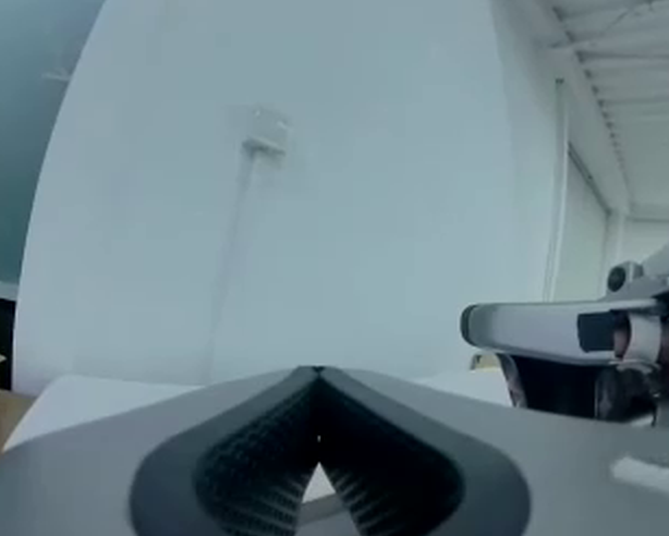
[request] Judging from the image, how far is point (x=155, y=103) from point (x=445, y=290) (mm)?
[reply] 994 mm
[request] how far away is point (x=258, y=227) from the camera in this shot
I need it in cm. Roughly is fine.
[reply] 64 cm
